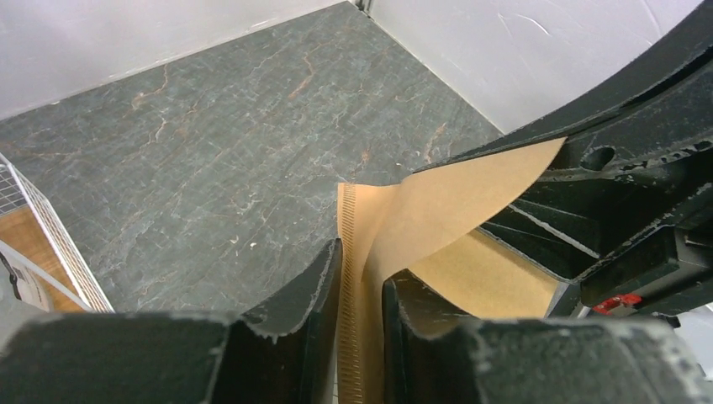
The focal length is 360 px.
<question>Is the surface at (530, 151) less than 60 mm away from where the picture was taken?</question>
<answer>No</answer>
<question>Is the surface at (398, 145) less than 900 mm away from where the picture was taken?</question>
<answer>Yes</answer>
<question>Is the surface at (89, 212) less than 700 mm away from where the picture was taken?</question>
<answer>Yes</answer>
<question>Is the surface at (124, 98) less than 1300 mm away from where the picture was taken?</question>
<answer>Yes</answer>
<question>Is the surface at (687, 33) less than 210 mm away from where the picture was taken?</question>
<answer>Yes</answer>
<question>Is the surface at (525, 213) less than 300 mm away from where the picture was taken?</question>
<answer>Yes</answer>
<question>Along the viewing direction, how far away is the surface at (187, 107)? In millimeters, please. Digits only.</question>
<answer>566</answer>
